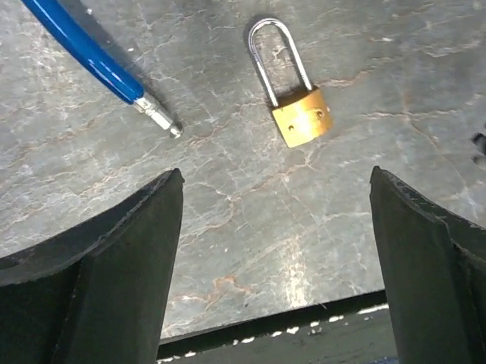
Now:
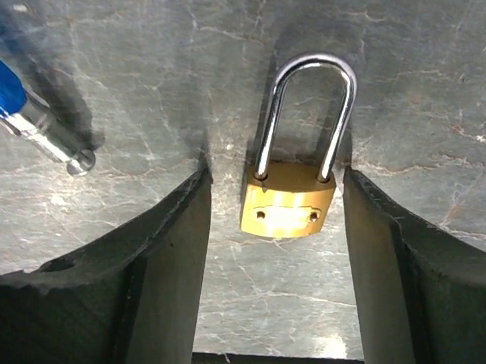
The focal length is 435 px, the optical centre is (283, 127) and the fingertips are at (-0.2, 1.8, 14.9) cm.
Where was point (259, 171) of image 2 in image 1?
[273, 104]
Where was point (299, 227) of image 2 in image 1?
[316, 126]
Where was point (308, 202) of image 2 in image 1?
[309, 104]
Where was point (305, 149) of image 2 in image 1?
[293, 82]
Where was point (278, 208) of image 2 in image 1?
[297, 117]
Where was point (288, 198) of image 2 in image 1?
[294, 109]
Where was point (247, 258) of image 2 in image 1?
[296, 186]
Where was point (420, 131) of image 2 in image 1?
[350, 47]
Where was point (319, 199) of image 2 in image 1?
[315, 100]
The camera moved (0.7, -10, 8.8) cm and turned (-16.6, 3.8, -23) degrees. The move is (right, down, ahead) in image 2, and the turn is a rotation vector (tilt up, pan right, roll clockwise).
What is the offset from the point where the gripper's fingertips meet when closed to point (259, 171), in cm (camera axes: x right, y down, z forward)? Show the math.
Match in image 1: (273, 104)
Lens distortion: small
With the camera's turn undone = (273, 104) rotated by (16.6, -3.8, 23) degrees = (280, -33)
Shift in y = -33 - 171 = -204 px
Pixels from centre = -33 - 127 = -160 px
Depth = (focal length * move down - pixels from centre * move ahead) / shift = (435 * (-10) - (-160) * 8.8) / (-204) = (-4350 - (-1408)) / (-204) = -2942 / (-204) = 14.4 cm
Right of the camera = (x - centre x) * depth / focal length = (259 - 283) * 14.4 / 435 = -0.8 cm
Down from the camera = (y - centre y) * depth / focal length = (171 - 127) * 14.4 / 435 = 1.5 cm
Offset = (right, down, depth) - fingertips = (-0.8, 1.5, 14.4) - (-0.2, 1.8, 14.9) = (-0.6, -0.3, -0.5) cm
If I closed now, would that point be between the fingertips? yes
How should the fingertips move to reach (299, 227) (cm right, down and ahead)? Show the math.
Match in image 1: (316, 126)
Lens distortion: small
With the camera's turn undone = (316, 126) rotated by (16.6, -3.8, 23) degrees = (312, 8)
Shift in y = 8 - 227 = -219 px
Pixels from centre = 8 - 127 = -119 px
Depth = (focal length * move down - pixels from centre * move ahead) / shift = (435 * (-10) - (-119) * 8.8) / (-219) = (-4350 - (-1047.2)) / (-219) = -3302.8 / (-219) = 15.1 cm
Right of the camera = (x - centre x) * depth / focal length = (299 - 283) * 15.1 / 435 = 0.6 cm
Down from the camera = (y - centre y) * depth / focal length = (227 - 127) * 15.1 / 435 = 3.5 cm
Offset = (right, down, depth) - fingertips = (0.6, 3.5, 15.1) - (-0.2, 1.8, 14.9) = (0.8, 1.7, 0.2) cm
If I closed now, would that point be between the fingertips? maybe
